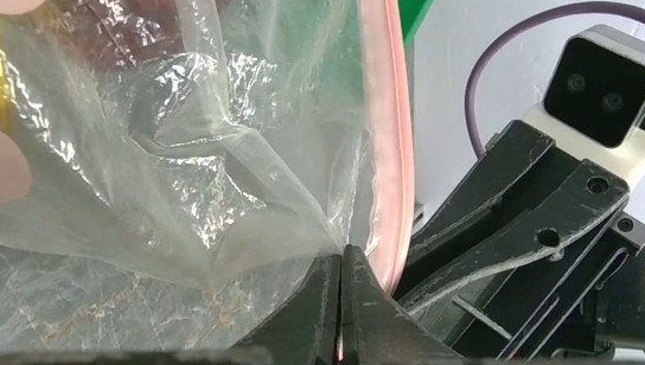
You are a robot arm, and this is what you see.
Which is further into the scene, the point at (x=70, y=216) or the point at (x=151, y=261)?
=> the point at (x=151, y=261)
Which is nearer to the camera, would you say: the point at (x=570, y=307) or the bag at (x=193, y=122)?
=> the point at (x=570, y=307)
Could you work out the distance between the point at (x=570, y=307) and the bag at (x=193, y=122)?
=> about 0.189 m
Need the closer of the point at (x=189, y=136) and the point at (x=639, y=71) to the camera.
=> the point at (x=639, y=71)
